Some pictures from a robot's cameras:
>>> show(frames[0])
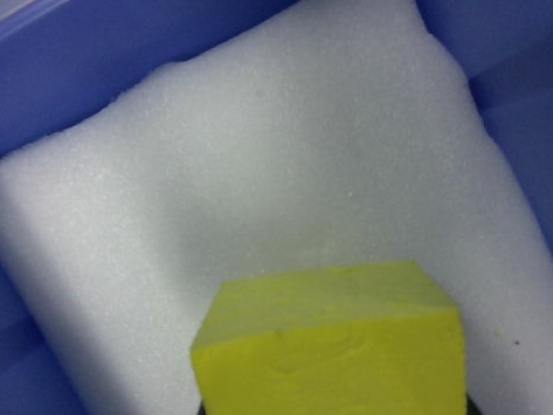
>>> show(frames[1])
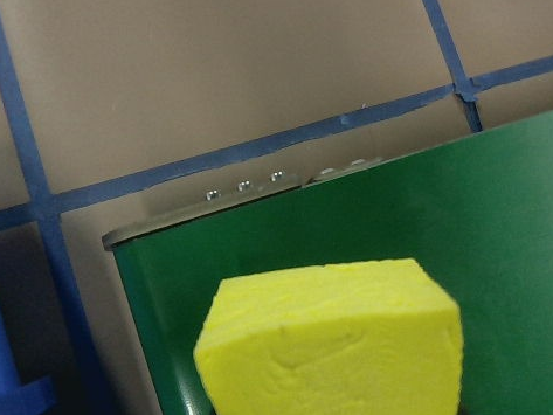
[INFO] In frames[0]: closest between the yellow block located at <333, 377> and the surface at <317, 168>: yellow block located at <333, 377>
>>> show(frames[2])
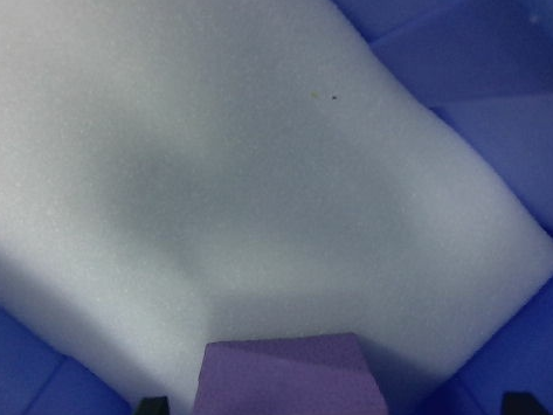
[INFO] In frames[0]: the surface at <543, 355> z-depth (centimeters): 18.6
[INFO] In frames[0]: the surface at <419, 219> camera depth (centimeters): 18.5
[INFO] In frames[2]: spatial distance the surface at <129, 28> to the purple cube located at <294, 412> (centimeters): 14.4
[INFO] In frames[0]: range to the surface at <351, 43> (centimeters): 18.1
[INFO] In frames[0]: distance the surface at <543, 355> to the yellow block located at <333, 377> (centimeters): 10.8
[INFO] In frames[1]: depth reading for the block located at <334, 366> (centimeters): 12.4
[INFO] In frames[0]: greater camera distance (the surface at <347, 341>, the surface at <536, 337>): surface at <536, 337>
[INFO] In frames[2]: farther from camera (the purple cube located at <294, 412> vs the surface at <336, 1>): surface at <336, 1>
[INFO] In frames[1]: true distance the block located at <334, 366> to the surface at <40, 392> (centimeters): 17.1
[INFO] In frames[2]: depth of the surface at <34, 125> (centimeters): 20.3
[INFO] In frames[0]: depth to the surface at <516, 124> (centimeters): 15.8
